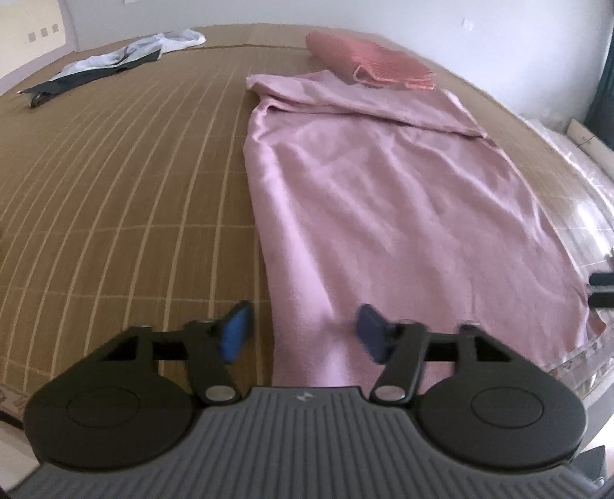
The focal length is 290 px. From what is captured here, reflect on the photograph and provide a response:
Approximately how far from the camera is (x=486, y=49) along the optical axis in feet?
4.828

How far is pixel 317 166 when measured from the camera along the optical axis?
26.0 centimetres

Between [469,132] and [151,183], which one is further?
[469,132]

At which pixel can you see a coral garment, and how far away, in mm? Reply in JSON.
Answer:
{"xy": [368, 57], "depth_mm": 506}

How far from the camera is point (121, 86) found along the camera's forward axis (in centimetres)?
44.1

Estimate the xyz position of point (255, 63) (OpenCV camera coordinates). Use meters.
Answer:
(-0.113, -0.390, 0.527)

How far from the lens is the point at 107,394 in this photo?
1.98 inches

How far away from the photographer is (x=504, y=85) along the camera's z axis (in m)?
1.698

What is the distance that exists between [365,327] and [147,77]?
0.638m

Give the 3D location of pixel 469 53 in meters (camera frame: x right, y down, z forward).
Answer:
(1.194, -1.406, 1.517)

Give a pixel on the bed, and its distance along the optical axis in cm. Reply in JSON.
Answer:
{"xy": [114, 184], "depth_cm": 23.2}

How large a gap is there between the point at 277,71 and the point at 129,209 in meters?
0.420

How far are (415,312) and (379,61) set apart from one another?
0.553 m

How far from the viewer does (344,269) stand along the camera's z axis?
19.1cm

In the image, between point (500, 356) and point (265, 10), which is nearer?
point (500, 356)

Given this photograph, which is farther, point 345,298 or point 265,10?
point 265,10

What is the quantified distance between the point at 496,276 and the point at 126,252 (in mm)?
296

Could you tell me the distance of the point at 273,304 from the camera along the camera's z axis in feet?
0.539

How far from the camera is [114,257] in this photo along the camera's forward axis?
0.182 meters
